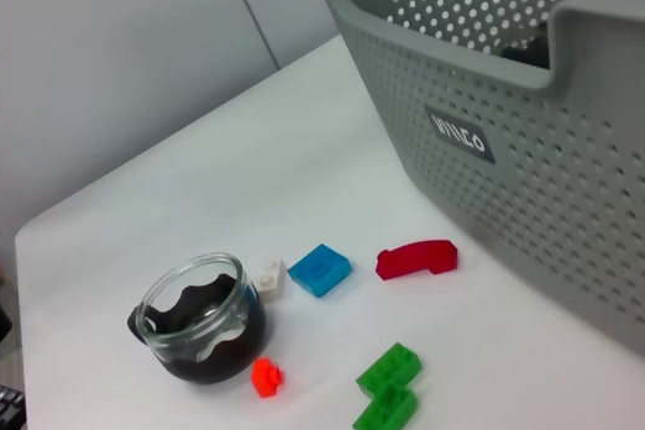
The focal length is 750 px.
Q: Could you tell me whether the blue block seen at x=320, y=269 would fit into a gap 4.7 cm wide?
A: yes
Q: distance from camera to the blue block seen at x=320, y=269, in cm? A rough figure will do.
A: 50 cm
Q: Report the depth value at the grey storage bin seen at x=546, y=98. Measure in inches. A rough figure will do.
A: 11 in
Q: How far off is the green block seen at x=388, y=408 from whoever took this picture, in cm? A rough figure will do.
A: 38 cm
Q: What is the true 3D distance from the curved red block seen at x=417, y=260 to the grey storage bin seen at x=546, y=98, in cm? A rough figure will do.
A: 20 cm
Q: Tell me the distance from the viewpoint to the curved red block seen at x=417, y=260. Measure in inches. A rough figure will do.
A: 18 in
